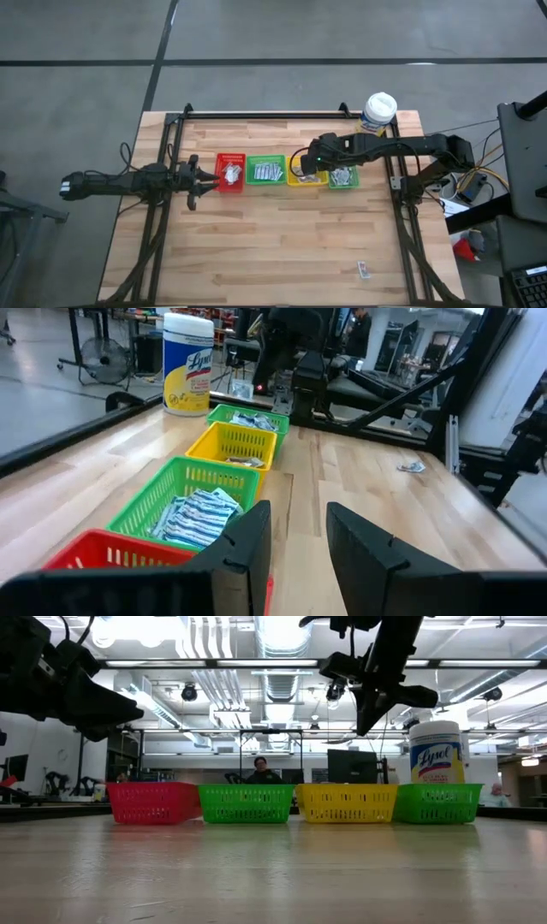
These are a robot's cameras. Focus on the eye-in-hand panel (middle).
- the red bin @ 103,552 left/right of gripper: left
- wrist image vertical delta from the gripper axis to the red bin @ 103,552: down by 9.1 cm
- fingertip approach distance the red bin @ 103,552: 9.3 cm
